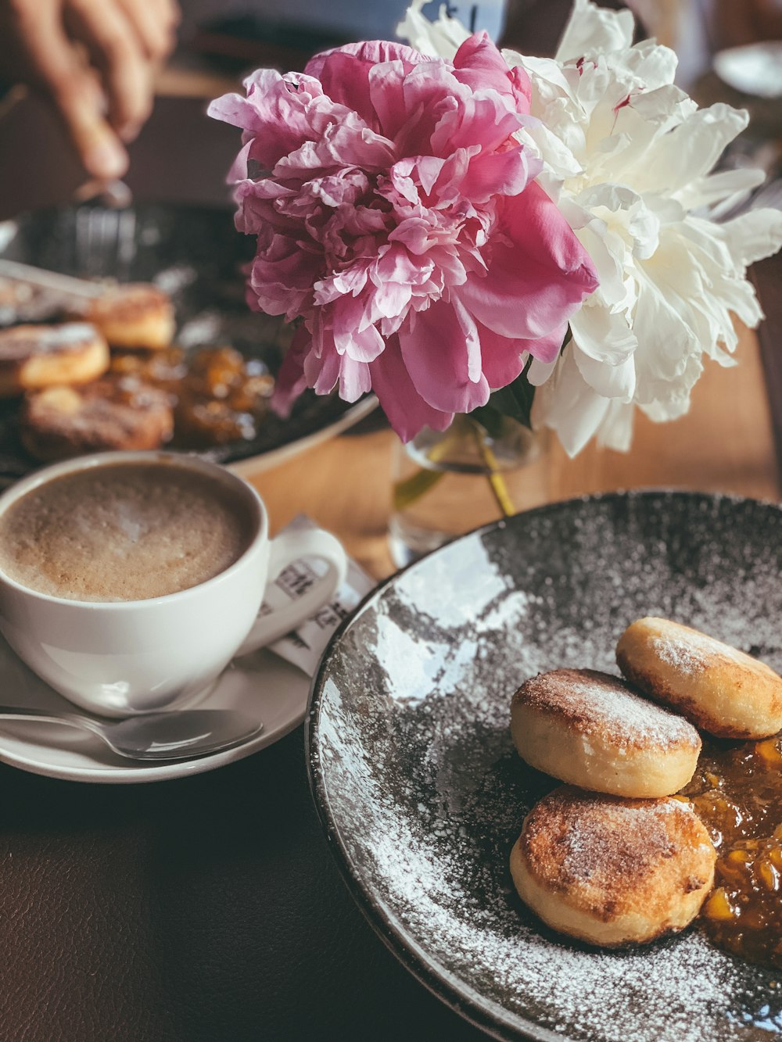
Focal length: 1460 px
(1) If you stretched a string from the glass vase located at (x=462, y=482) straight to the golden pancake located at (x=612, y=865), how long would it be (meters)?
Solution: about 0.242 meters
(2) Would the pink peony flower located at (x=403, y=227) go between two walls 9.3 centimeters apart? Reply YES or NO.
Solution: NO
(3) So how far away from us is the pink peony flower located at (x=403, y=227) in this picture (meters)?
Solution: about 0.468 meters
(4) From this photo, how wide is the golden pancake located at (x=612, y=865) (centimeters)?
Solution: about 6.6 centimeters
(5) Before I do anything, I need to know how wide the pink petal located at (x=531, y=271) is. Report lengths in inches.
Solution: about 1.9 inches
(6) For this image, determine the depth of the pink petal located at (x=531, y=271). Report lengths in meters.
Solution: about 0.487 meters
